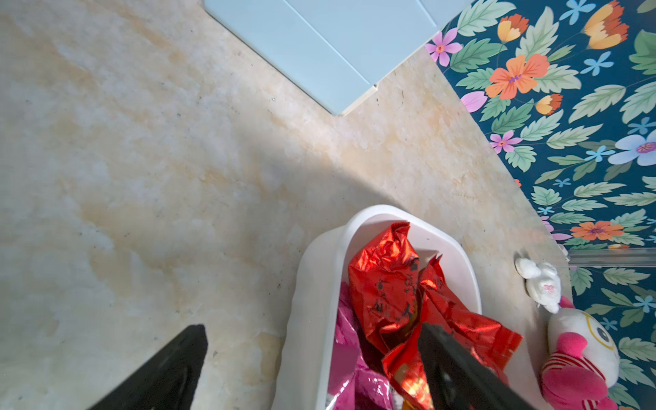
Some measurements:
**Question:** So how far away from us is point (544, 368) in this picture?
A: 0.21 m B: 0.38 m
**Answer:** B

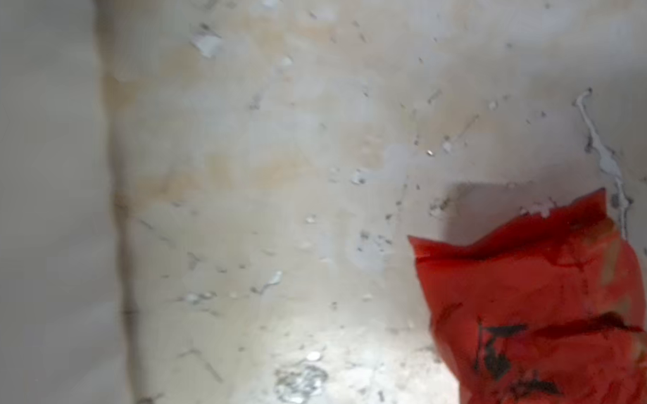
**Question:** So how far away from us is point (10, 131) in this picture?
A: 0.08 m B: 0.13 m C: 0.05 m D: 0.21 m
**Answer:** B

